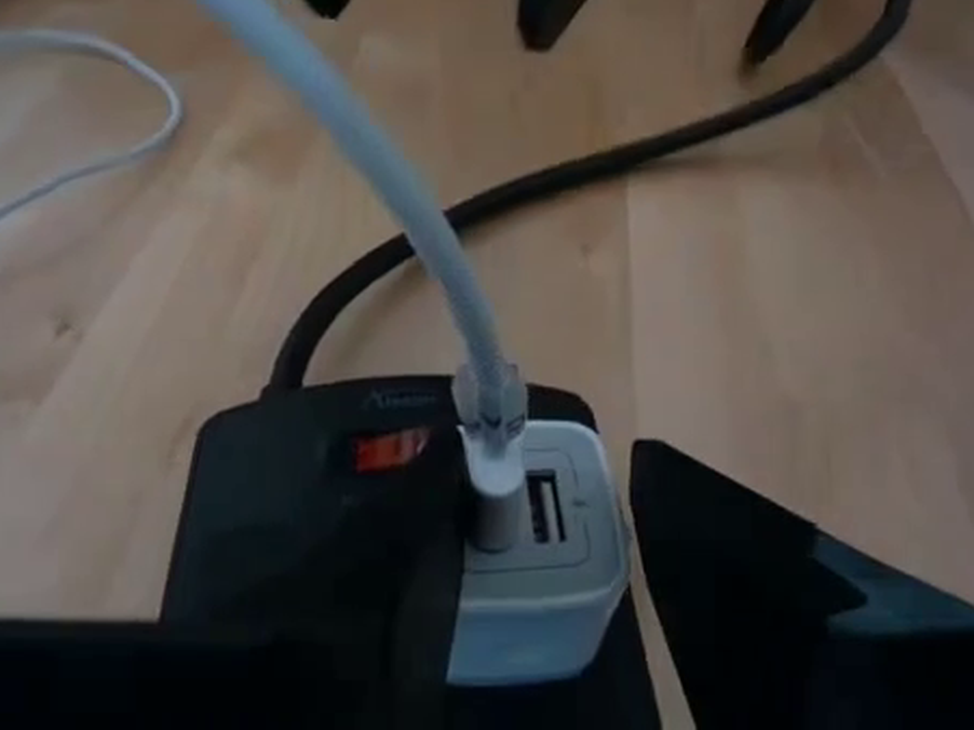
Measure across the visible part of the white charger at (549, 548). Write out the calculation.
Actual size ≈ 4.3 cm
Endpoints: (530, 683), (568, 422)
Size in pixels = √((568 − 530)² + (683 − 422)²) = 264 px
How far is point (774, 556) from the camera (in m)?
0.067
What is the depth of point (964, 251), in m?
0.210
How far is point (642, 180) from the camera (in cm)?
22.7
